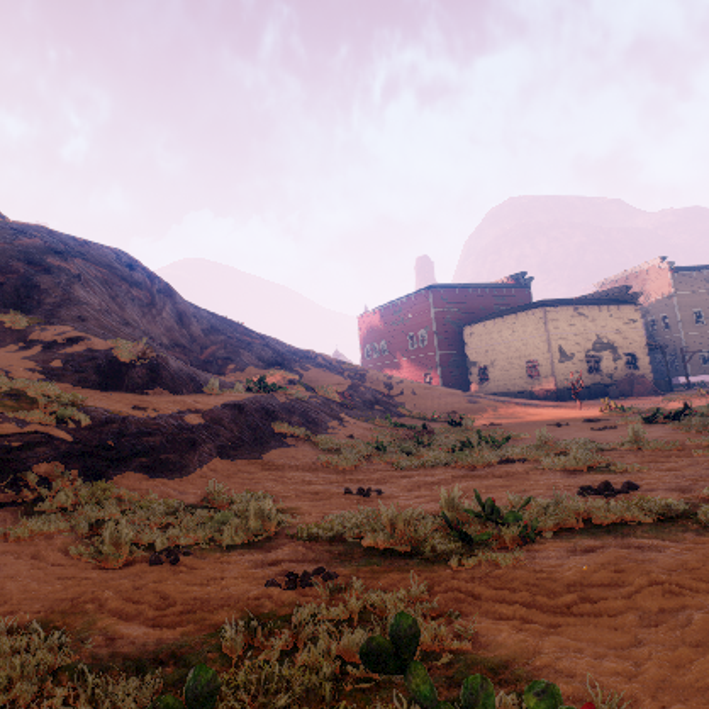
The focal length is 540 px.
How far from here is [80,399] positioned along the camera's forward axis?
10143 millimetres

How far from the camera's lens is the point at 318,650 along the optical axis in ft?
10.5

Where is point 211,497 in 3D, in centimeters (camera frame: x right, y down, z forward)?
(-196, 190, 746)

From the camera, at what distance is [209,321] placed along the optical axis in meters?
29.7

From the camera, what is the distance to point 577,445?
38.6 feet

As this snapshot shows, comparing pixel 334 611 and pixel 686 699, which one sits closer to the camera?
pixel 686 699

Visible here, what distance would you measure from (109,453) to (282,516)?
373 cm

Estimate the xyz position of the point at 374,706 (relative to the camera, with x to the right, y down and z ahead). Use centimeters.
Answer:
(8, 164, 275)

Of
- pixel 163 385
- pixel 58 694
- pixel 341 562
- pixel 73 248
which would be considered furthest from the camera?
pixel 73 248

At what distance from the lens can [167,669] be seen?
3228mm

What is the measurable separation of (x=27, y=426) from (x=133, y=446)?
166 centimetres

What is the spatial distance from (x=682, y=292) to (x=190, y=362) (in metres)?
49.6

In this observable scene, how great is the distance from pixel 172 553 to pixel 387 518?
7.05 ft

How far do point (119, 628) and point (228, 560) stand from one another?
5.02 ft

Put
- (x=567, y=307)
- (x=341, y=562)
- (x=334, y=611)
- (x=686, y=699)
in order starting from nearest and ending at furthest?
(x=686, y=699), (x=334, y=611), (x=341, y=562), (x=567, y=307)

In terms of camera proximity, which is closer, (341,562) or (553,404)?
(341,562)

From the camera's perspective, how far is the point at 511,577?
4.37 metres

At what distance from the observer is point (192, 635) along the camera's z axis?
12.1 feet

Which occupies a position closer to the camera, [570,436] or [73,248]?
[570,436]

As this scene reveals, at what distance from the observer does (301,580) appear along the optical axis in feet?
15.1

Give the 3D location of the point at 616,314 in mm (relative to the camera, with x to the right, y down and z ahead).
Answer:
(20679, -3386, 44186)

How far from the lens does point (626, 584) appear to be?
4.13 metres

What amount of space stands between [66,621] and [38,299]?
50.0 ft
